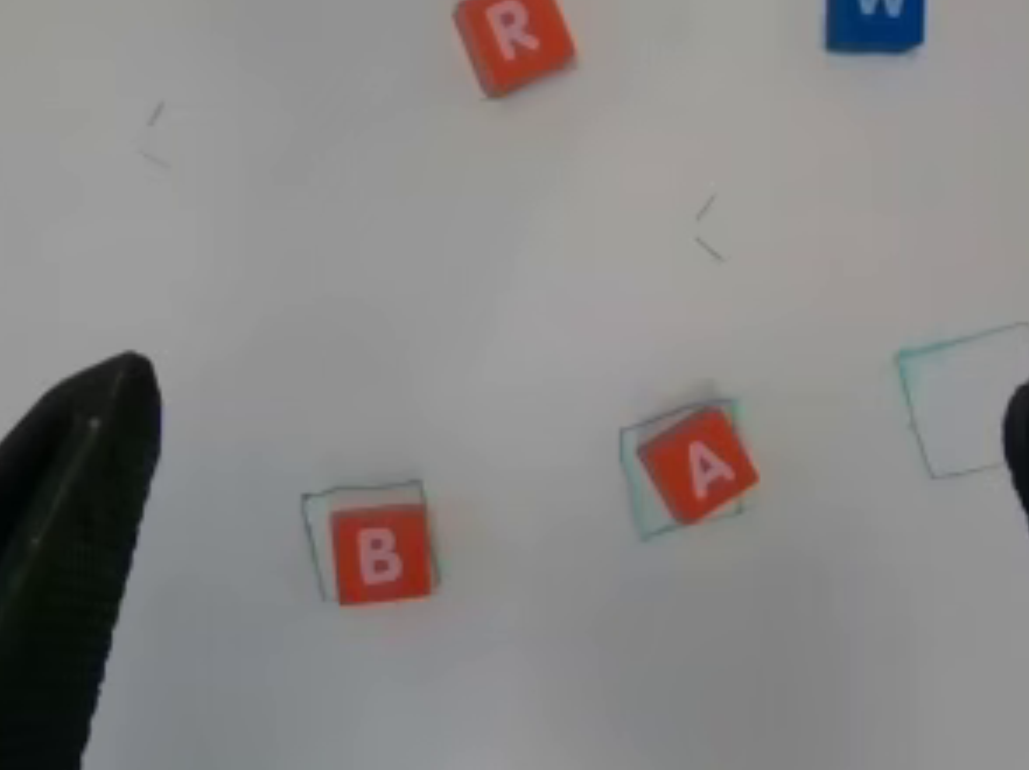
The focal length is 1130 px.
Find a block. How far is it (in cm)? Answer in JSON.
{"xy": [512, 26], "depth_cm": 36.2}
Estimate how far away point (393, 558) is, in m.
0.37
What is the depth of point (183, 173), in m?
0.36
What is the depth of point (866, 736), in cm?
41.6
